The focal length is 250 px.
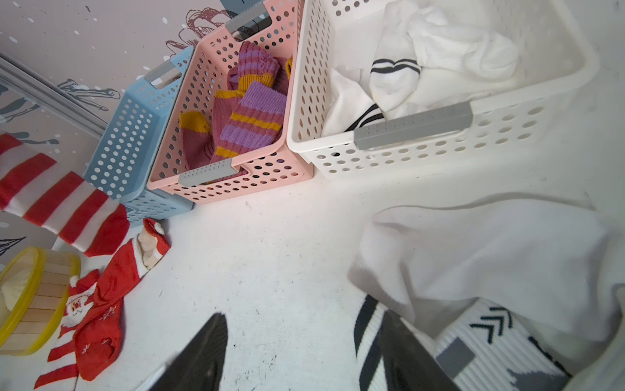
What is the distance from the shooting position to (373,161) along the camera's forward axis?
0.244 meters

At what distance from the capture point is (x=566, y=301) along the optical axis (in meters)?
0.170

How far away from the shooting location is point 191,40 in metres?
0.508

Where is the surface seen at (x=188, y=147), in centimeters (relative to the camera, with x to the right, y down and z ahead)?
(-18.5, -6.6, 35.7)

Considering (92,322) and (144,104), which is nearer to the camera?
(92,322)

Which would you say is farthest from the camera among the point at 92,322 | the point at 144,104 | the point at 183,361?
the point at 144,104

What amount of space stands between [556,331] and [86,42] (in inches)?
33.18

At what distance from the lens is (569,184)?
199 mm

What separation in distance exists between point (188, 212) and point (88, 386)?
242 mm

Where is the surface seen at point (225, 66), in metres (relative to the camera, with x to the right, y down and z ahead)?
(-0.172, -0.238, 0.470)

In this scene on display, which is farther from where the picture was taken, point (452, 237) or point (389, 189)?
point (389, 189)

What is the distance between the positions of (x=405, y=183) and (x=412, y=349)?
0.648ft

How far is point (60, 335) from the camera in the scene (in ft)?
1.264

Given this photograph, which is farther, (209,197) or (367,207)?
(209,197)

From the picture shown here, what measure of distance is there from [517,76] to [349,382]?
0.298 m

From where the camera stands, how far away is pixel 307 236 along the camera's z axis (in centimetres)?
27.7

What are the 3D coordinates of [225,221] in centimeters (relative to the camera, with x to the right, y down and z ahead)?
(-12.1, 3.3, 34.0)

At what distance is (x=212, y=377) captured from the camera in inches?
3.33

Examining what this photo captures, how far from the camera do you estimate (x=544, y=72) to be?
19.3 cm

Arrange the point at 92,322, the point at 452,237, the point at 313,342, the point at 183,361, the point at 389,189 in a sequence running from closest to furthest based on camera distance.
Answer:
the point at 183,361 < the point at 452,237 < the point at 313,342 < the point at 389,189 < the point at 92,322

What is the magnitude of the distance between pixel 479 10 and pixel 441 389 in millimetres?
380

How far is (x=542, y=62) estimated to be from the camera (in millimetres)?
194

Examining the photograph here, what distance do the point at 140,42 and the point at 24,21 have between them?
0.230 metres
